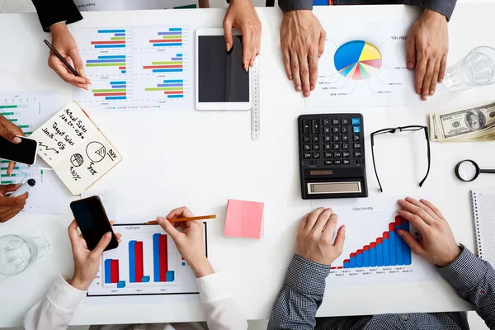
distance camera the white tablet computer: approximately 1060 millimeters
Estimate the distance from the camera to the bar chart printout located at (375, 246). approximately 1049 millimeters
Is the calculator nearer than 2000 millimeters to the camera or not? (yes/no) yes
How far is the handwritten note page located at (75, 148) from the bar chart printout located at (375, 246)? approximately 762 millimeters
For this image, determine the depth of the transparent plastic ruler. approximately 1064 millimeters
